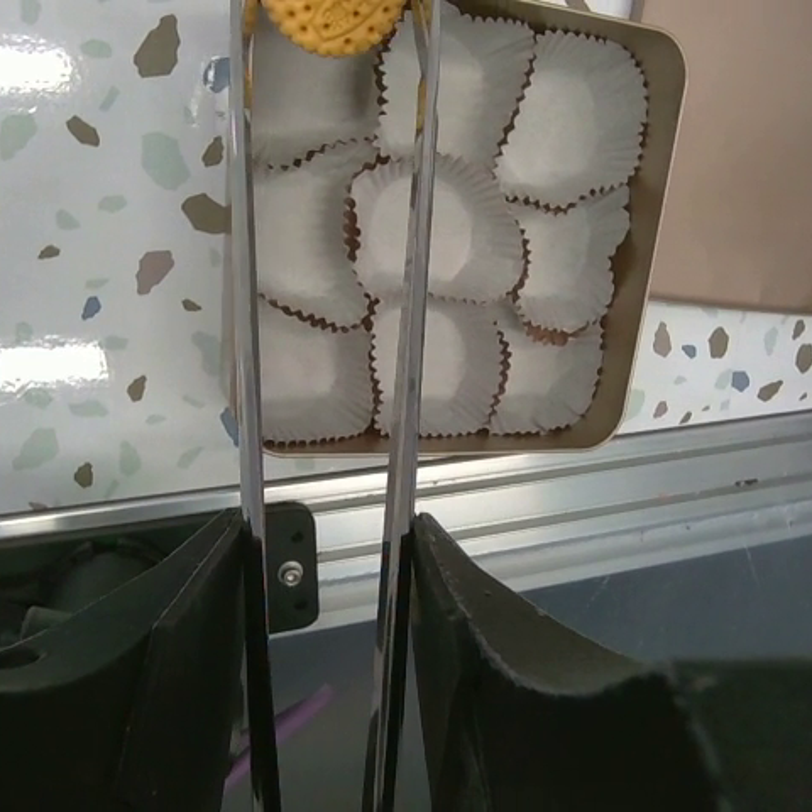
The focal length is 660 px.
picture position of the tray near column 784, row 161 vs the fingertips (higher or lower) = Higher.
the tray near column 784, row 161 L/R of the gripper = Right.
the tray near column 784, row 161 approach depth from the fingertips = 263 mm.
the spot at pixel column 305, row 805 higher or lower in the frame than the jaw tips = Lower.
